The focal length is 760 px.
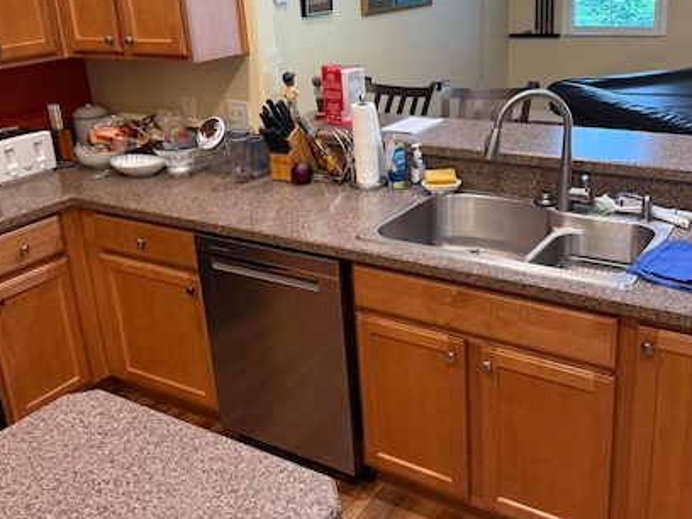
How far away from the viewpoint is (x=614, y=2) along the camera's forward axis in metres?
6.27

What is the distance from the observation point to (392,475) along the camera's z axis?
2529mm

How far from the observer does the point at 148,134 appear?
3.24 meters

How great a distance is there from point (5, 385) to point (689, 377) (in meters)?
2.24

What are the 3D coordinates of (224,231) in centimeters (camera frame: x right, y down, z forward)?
(-39, -9, 245)

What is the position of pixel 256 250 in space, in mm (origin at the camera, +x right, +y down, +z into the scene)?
(-276, -31, 2394)

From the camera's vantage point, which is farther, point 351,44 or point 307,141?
point 351,44

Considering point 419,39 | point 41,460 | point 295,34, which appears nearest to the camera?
point 41,460

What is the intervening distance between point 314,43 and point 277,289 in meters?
1.95

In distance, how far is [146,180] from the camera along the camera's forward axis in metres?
2.98

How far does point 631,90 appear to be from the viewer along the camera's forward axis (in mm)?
4450

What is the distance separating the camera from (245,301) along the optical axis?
2.50 metres

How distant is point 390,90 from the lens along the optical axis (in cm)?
379

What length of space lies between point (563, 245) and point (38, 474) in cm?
156

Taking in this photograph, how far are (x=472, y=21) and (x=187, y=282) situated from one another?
3990mm

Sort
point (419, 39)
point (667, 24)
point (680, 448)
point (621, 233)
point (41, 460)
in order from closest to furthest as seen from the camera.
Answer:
point (41, 460) < point (680, 448) < point (621, 233) < point (419, 39) < point (667, 24)

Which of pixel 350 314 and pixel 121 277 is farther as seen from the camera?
pixel 121 277

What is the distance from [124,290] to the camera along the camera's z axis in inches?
115

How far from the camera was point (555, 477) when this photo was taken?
2.11 metres

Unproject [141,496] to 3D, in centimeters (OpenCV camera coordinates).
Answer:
(-31, 35, 119)

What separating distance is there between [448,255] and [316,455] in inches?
35.7

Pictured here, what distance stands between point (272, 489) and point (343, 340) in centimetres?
115

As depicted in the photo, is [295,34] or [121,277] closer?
[121,277]
